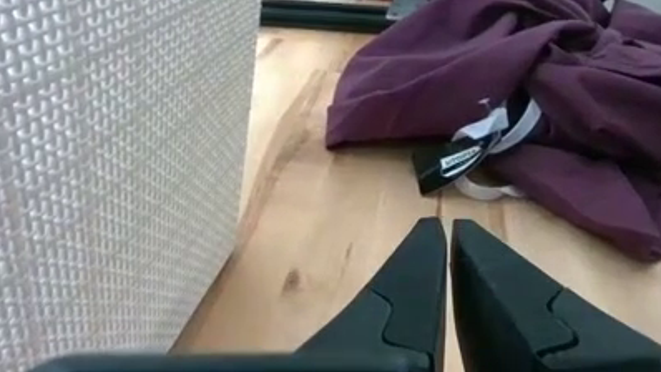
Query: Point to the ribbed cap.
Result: no ribbed cap in view
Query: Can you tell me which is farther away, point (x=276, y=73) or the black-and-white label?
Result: point (x=276, y=73)
